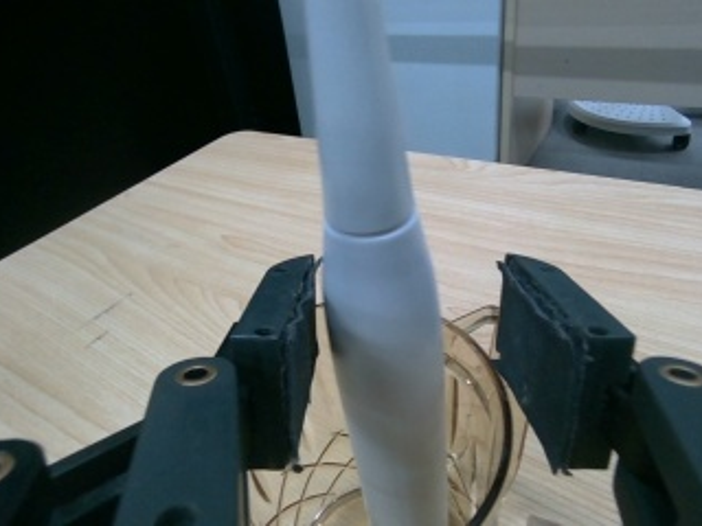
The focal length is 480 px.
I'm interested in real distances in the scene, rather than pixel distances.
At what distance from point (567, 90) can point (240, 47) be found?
2.824 feet

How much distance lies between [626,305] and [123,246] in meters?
0.36

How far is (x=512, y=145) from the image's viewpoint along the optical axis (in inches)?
53.96

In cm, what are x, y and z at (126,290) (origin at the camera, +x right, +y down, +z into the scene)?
(-15.7, 1.9, 34.0)

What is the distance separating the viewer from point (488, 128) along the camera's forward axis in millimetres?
1326

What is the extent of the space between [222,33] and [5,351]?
1.13m

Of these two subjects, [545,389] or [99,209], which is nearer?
[545,389]

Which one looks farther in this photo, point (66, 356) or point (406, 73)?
point (406, 73)

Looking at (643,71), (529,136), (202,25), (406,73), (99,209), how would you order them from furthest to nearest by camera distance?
(529,136), (406,73), (202,25), (643,71), (99,209)

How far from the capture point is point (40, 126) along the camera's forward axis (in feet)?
3.38

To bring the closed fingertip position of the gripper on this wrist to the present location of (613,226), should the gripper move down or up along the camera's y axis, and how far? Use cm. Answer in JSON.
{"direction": "up", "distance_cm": 3.1}

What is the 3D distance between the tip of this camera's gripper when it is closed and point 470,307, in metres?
0.17

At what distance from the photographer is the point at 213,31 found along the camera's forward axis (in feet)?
3.99

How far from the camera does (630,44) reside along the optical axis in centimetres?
106.6

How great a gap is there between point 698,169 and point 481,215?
141.8 cm

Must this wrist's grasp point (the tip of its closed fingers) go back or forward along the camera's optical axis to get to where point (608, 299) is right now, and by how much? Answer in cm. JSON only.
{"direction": "forward", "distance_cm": 15.1}

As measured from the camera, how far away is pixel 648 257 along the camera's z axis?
0.29m

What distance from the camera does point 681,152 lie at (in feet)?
4.82

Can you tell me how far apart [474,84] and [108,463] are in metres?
1.36

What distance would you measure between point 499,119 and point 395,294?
1.35 meters

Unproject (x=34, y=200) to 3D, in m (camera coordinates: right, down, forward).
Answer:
(-0.679, -0.135, 1.046)

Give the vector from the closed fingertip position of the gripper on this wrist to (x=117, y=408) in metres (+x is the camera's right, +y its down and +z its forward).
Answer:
(-0.135, 0.070, 0.142)

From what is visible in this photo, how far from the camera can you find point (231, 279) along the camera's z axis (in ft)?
1.09

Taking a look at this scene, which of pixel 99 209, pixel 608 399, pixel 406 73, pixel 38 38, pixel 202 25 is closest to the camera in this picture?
pixel 608 399

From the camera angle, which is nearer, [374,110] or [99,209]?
[374,110]

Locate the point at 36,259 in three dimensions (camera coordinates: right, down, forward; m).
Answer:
(-0.254, -0.003, 0.394)

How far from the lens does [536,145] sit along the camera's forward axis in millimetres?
1606
